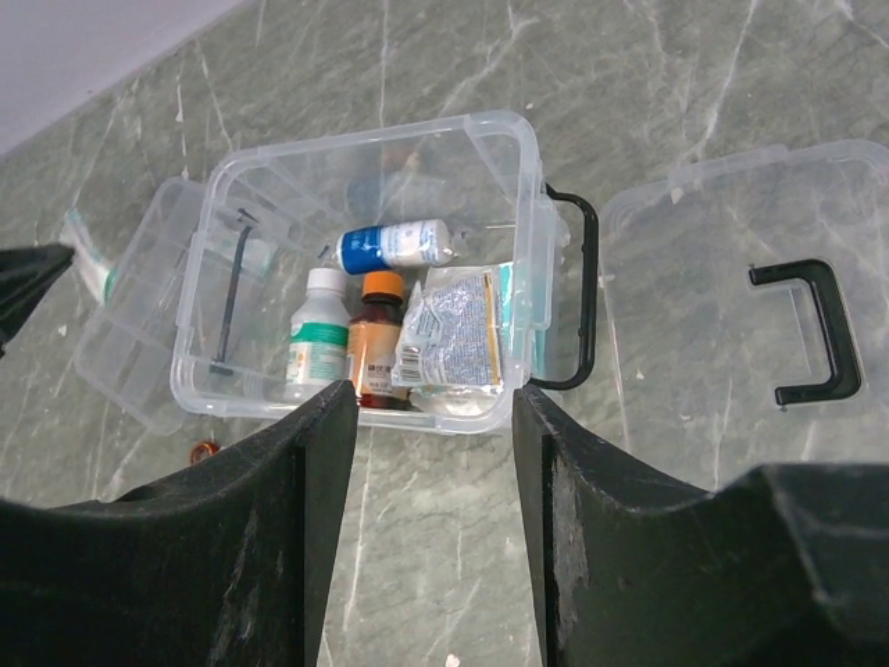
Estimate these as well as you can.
In photo terms, if a rope tied to the black handle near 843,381 is pulled leftwards, does the black handle move away from the centre or toward the centre?
Answer: toward the centre
If the white bottle near 320,325 is dragged toward the black handle, which side of the white bottle near 320,325 trails, left or right?
Answer: left
If the box lid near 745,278 and the white bottle near 320,325 swapped places, on which side of the white bottle near 320,325 would the box lid then be in the image, left or right?
Answer: left
Which half of the photo could be discarded by mistake without losing the box lid, right or left?
Answer: left
